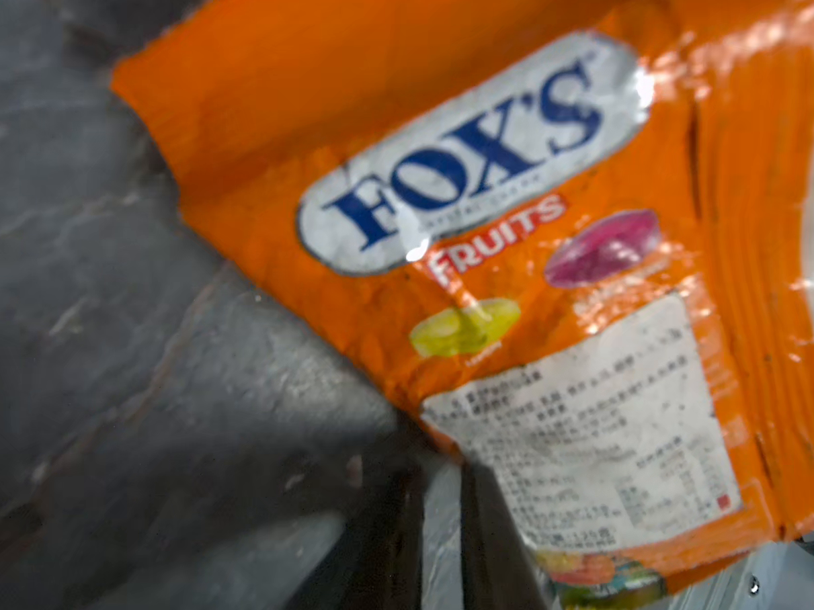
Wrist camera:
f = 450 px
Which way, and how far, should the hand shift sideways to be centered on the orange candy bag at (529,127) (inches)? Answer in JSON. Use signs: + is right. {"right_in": 0.4}
